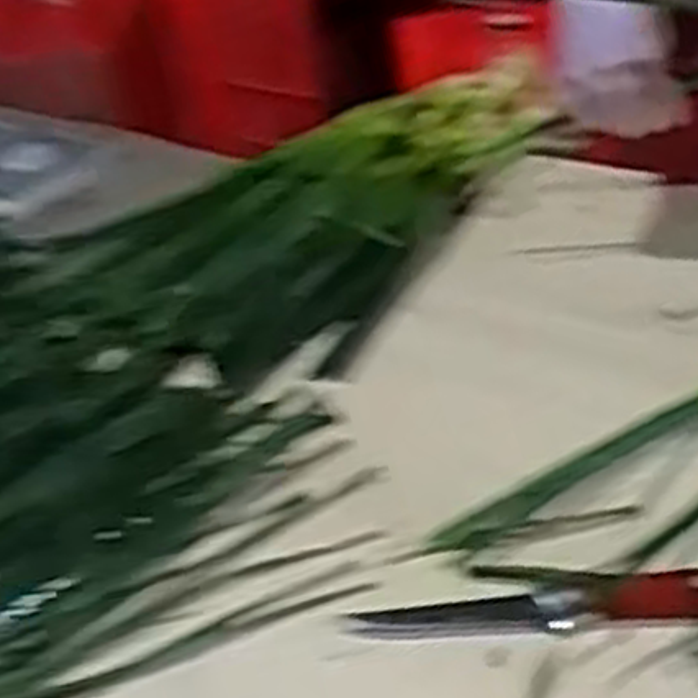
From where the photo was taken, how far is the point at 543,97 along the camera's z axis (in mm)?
1420

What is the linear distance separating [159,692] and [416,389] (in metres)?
0.328

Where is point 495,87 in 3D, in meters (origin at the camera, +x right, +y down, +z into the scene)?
(0.163, -0.289, 1.442)

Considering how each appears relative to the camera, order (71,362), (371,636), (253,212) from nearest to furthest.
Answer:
1. (371,636)
2. (71,362)
3. (253,212)

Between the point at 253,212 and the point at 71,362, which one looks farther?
the point at 253,212

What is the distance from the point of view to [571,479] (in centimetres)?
85.5

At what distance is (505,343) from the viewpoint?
1028 mm

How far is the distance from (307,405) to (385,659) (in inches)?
10.05

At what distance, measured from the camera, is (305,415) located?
36.57 inches

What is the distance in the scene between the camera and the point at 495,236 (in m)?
1.213

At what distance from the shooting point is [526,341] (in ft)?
3.367

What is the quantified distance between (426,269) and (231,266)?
172 mm

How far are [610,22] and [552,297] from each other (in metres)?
0.227

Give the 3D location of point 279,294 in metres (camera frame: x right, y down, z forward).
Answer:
(-0.058, -0.045, 1.060)

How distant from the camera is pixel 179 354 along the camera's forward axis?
101.7 cm

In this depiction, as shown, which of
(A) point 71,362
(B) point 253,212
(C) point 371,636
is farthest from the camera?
(B) point 253,212

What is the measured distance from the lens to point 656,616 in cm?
73.2

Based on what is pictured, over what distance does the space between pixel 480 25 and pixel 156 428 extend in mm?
2175

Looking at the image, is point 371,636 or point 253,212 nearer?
point 371,636

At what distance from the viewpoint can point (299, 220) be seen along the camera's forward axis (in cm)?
114.8

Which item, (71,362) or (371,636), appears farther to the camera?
(71,362)

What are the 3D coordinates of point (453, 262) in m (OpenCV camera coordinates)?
(0.093, -0.076, 1.147)

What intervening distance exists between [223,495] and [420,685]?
0.741 ft
